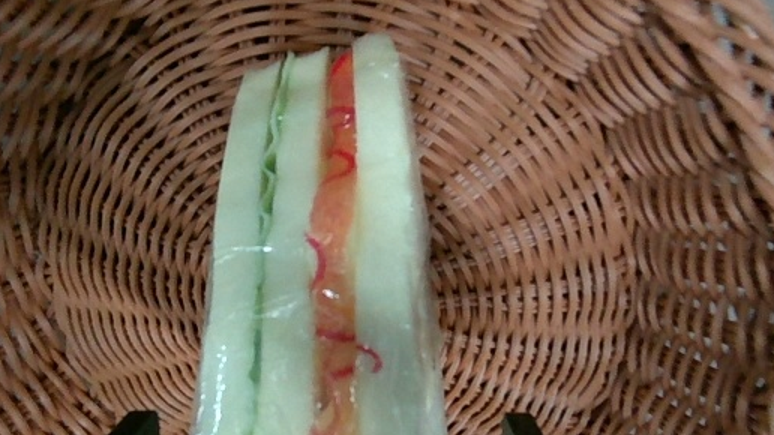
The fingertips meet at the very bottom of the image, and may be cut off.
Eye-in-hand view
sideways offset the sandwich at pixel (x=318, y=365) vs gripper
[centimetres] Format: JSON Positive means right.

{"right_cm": -0.1}

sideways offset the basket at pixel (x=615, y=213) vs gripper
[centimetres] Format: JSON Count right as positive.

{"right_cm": 8.8}

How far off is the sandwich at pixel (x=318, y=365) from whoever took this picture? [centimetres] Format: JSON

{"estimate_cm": 12.5}

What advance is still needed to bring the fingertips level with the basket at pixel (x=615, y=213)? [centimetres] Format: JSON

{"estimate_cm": 3.1}

